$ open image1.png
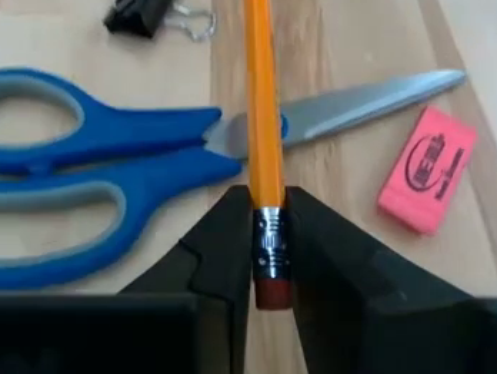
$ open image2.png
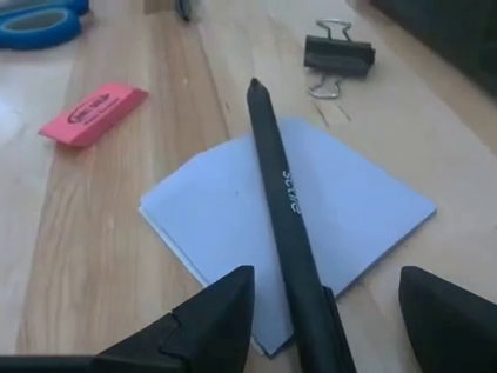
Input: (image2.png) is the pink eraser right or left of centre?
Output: left
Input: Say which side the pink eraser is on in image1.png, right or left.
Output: right
